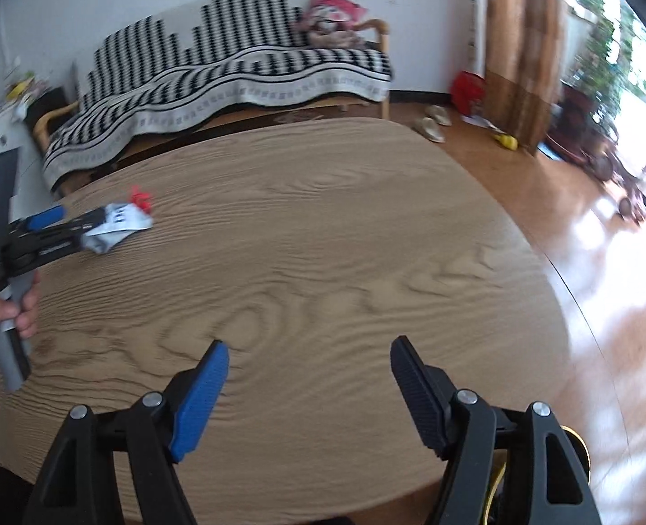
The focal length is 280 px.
Q1. distance from camera to the spot at (398, 140), in centimeters? Leave out the unit.
A1. 39.8

Q2. What is the direct line distance between the spot at (179, 262) and the spot at (398, 140), in centimeters? Leave out the unit.
A2. 35.9

Q3. How much is the distance from the spot at (200, 314) to the spot at (382, 107), in centimeters? Leave out the unit.
A3. 123.1

Q4. Depth of the spot at (200, 314) from the viewer, in centimeters? Leave out the unit.
A4. 21.4

